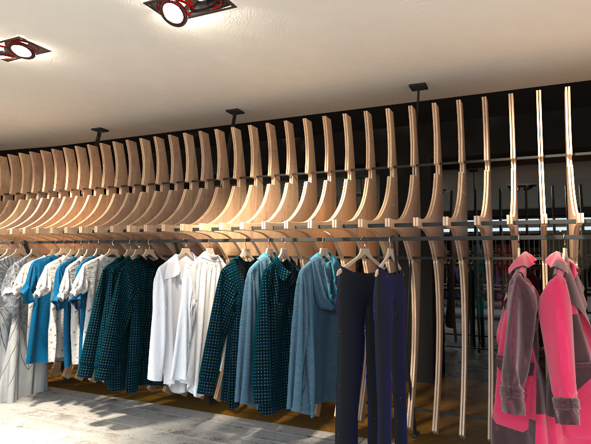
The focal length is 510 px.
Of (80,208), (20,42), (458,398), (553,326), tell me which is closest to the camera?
(553,326)

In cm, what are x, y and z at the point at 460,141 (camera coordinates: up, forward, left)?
(55, 392, -126)

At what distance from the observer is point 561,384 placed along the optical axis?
102 inches

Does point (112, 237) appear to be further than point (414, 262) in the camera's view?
Yes

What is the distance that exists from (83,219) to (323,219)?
9.00 ft

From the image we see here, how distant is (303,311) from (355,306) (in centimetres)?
35

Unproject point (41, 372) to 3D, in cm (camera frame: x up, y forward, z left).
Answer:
(-153, 494, 245)

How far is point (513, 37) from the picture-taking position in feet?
11.2

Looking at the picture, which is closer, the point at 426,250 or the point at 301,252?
the point at 301,252

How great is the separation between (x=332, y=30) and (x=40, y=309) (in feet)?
11.1

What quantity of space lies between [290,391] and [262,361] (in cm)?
27

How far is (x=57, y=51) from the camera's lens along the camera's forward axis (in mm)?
3762

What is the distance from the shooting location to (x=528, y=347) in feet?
9.03

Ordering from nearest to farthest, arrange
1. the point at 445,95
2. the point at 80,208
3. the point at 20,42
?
the point at 20,42, the point at 445,95, the point at 80,208

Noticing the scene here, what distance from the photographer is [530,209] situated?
5.72 m

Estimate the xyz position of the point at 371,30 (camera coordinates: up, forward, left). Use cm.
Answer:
(120, 335, -50)

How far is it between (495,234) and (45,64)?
4.84 meters

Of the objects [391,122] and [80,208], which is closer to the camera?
[391,122]

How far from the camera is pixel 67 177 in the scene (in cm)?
570

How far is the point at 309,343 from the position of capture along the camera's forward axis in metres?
3.38

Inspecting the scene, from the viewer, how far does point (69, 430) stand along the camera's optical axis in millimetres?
3781

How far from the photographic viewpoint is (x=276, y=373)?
11.6 feet

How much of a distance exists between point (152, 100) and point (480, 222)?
10.6ft
